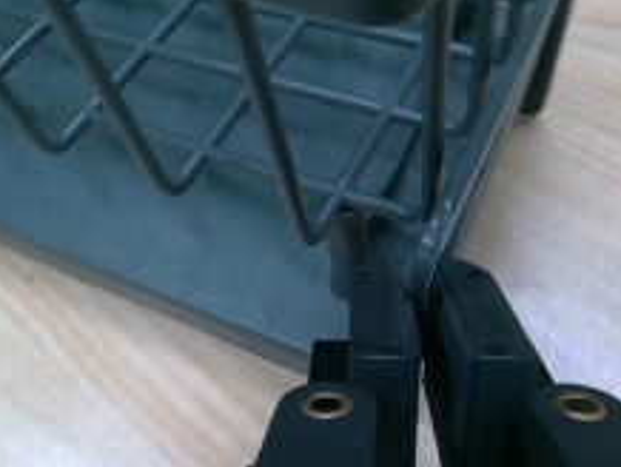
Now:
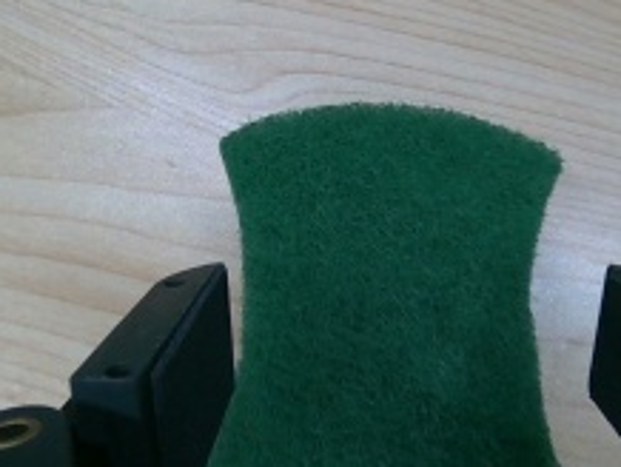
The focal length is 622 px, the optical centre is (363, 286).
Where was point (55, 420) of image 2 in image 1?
on the gripper
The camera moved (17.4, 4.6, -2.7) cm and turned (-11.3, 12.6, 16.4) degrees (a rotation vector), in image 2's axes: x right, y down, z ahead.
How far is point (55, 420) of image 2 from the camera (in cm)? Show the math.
Same point in image 1: it moves with the camera, so can't triangulate
Depth by eye ~ 6.9 cm
